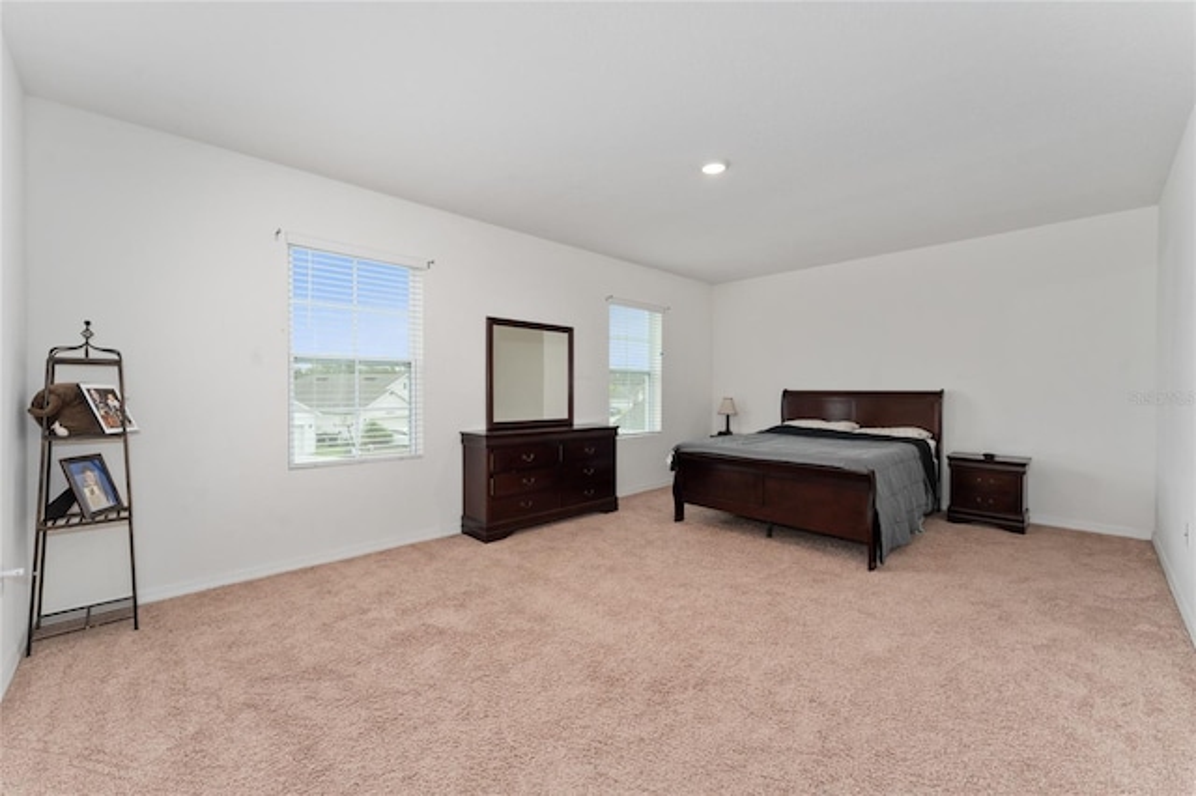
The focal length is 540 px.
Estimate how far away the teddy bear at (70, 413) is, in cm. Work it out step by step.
Edge pixels: (28, 412), (93, 412)
Actual size ≈ 30.6 cm
Size in the image = 93 - 28 = 65 px
Depth = focal length × actual size / size in the image = 540 × 30.6 / 65 = 254.2 cm
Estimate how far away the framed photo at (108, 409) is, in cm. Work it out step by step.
Edge pixels: (79, 384), (137, 430)
Actual size ≈ 37.0 cm
Size in the image = √((137 - 79)² + (430 - 384)²) = 74 px
Depth = focal length × actual size / size in the image = 540 × 37.0 / 74 = 270.0 cm
